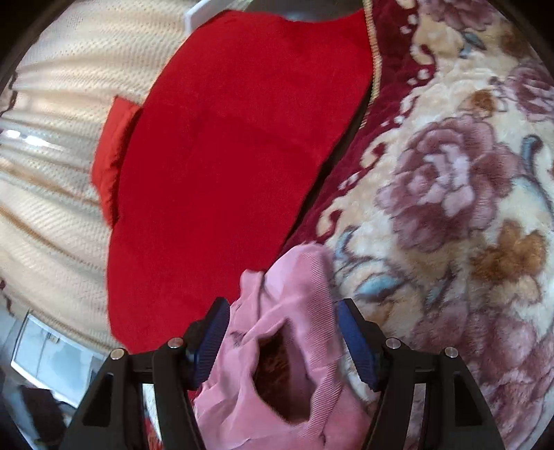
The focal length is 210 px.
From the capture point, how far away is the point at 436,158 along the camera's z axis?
136 millimetres

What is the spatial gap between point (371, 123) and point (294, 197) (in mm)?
174

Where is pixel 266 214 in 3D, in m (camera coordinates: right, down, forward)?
(-0.025, -0.053, 0.373)

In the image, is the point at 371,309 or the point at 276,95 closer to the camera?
the point at 371,309

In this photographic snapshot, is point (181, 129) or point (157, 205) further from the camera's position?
point (157, 205)

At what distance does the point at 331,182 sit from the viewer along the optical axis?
0.287 meters

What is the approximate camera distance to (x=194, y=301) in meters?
0.495

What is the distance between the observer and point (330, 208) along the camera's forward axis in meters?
0.261

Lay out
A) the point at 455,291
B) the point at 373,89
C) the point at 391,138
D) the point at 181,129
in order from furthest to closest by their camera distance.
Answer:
the point at 181,129 → the point at 373,89 → the point at 391,138 → the point at 455,291

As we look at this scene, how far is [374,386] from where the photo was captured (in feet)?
0.205

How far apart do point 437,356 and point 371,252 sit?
12.0cm

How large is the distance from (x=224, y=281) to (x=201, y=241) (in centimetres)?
10.2

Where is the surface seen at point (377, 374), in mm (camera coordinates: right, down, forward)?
(36, 48, 62)

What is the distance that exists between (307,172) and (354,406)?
315 millimetres

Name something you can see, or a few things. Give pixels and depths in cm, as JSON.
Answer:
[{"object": "floral plush blanket", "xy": [450, 208], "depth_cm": 11.4}]

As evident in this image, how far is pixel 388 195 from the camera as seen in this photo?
0.177m

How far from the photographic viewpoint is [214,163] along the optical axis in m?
0.382

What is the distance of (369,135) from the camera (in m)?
0.243
